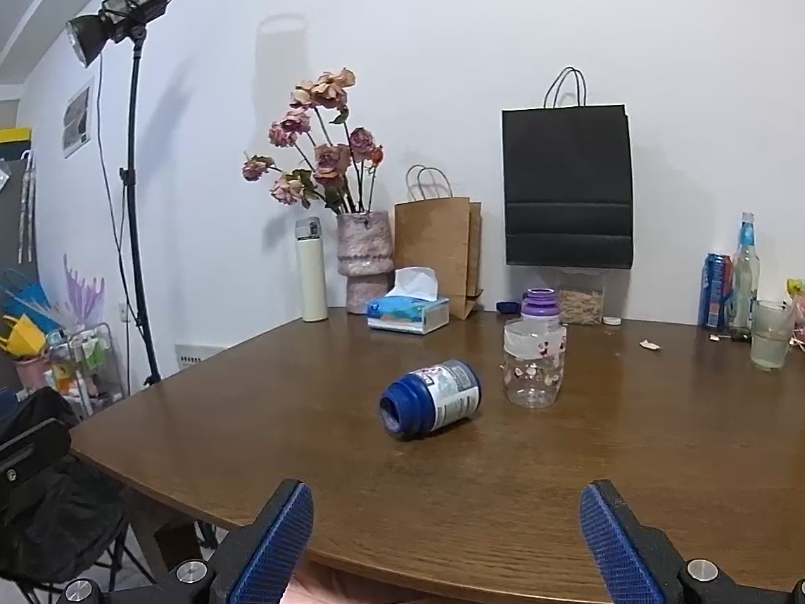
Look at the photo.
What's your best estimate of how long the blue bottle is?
0.109 metres
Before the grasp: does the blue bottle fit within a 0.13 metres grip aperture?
yes
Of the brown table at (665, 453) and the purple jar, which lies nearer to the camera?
the brown table
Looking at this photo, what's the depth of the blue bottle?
0.419 metres
